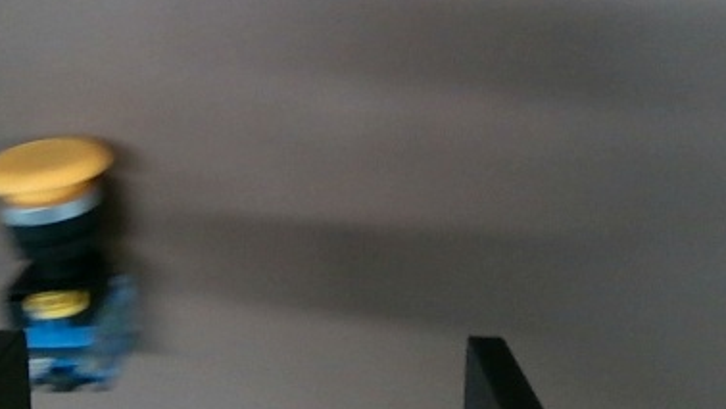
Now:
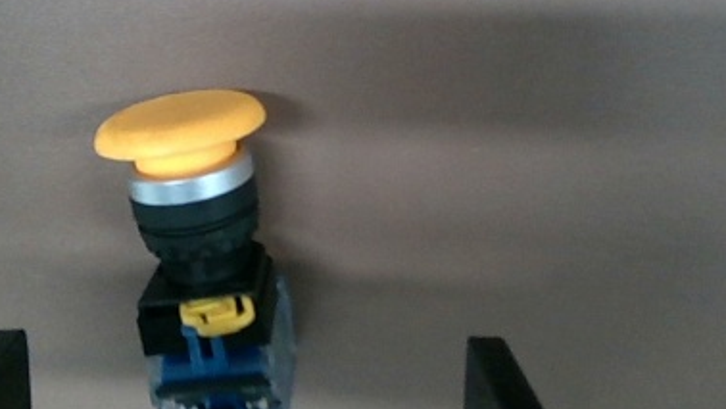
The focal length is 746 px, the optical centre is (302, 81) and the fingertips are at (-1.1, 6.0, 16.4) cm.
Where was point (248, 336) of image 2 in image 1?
[79, 320]
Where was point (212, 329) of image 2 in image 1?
[49, 314]
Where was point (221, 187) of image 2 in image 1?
[68, 214]
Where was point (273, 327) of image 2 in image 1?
[100, 314]
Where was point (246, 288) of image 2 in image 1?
[89, 284]
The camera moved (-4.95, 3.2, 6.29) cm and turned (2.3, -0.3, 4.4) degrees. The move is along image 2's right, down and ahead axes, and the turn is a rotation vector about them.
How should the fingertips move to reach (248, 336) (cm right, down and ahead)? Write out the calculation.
In image 1: (79, 320)
Lens distortion: small
With the camera's turn undone = (79, 320) rotated by (-2.3, 0.3, -4.4) degrees = (100, 370)
Disparity in x = 100 - 248 = -148 px
Pixels from centre = 100 - 302 = -202 px
Depth = (focal length * move right - pixels from centre * move ahead) / disparity = (746 * (-4.95) - (-202) * 6.29) / (-148) = (-3692.7 - (-1270.58)) / (-148) = -2422.12 / (-148) = 16.4 cm
Right of the camera = (x - centre x) * depth / focal length = (248 - 302) * 16.4 / 746 = -1.2 cm
Down from the camera = (y - centre y) * depth / focal length = (336 - 81) * 16.4 / 746 = 5.6 cm
Offset = (right, down, depth) - fingertips = (-1.2, 5.6, 16.4) - (-1.1, 6.0, 16.4) = (-0.1, -0.4, 0.0) cm
If I closed now, would that point be between the fingertips? yes
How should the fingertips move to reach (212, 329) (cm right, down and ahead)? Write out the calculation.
In image 1: (49, 314)
Lens distortion: small
With the camera's turn undone = (49, 314) rotated by (-2.3, 0.3, -4.4) degrees = (70, 366)
Disparity in x = 70 - 212 = -142 px
Pixels from centre = 70 - 302 = -232 px
Depth = (focal length * move right - pixels from centre * move ahead) / disparity = (746 * (-4.95) - (-232) * 6.29) / (-142) = (-3692.7 - (-1459.28)) / (-142) = -2233.42 / (-142) = 15.7 cm
Right of the camera = (x - centre x) * depth / focal length = (212 - 302) * 15.7 / 746 = -1.9 cm
Down from the camera = (y - centre y) * depth / focal length = (329 - 81) * 15.7 / 746 = 5.2 cm
Offset = (right, down, depth) - fingertips = (-1.9, 5.2, 15.7) - (-1.1, 6.0, 16.4) = (-0.8, -0.8, -0.7) cm
If I closed now, would that point be between the fingertips? yes
